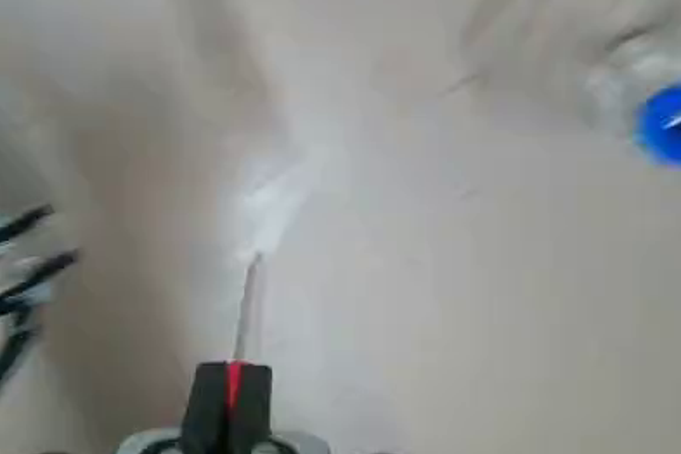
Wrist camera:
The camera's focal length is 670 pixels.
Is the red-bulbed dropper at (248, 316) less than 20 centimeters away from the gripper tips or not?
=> no
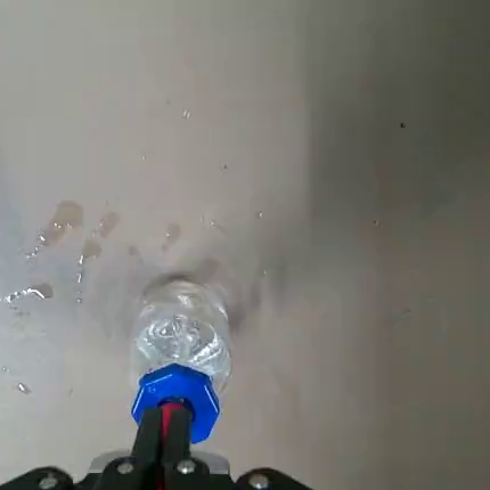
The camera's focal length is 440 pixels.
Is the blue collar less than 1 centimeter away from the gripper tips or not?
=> no
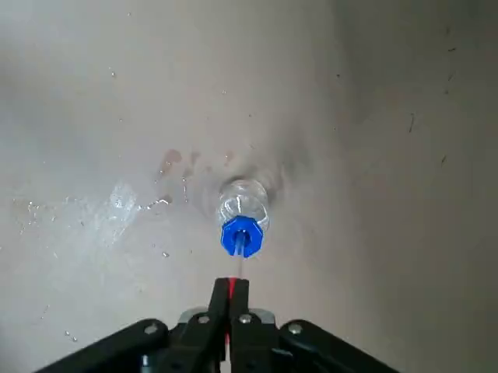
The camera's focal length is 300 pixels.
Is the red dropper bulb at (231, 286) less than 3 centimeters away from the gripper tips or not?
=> yes
